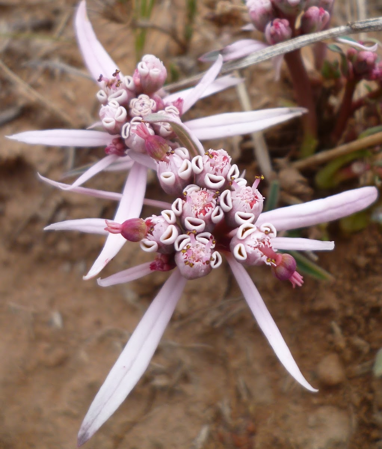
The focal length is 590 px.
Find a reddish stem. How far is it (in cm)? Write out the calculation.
Location: (302, 92)
Edges: (293, 51), (306, 155)
Size in pixels = √((306 − 293)² + (155 − 51)²) = 105 px
Physical size ≈ 1.4 cm
Depth = focal length × physical size ÷ size in pixels = 590 × 1.4 ÷ 105 = 7.9 cm
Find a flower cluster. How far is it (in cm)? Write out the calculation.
Location: (202, 250)
Edges: (79, 432), (373, 188)
Size in pixels = √((373 − 79)² + (432 − 188)²) = 382 px
Physical size ≈ 4.0 cm
Depth = focal length × physical size ÷ size in pixels = 590 × 4.0 ÷ 382 = 6.2 cm
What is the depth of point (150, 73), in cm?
6.8
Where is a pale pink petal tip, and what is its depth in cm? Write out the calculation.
Location: (134, 356)
Edges: (80, 445), (181, 275)
Size in pixels = √((181 − 80)² + (445 − 275)²) = 198 px
Physical size ≈ 2.0 cm
Depth = focal length × physical size ÷ size in pixels = 590 × 2.0 ÷ 198 = 6.0 cm
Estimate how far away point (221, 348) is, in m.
0.083
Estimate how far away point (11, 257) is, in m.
0.093
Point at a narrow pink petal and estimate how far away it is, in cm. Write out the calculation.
Location: (265, 321)
Edges: (228, 255), (310, 390)
Size in pixels = √((310 − 228)² + (390 − 255)²) = 158 px
Physical size ≈ 1.7 cm
Depth = focal length × physical size ÷ size in pixels = 590 × 1.7 ÷ 158 = 6.3 cm
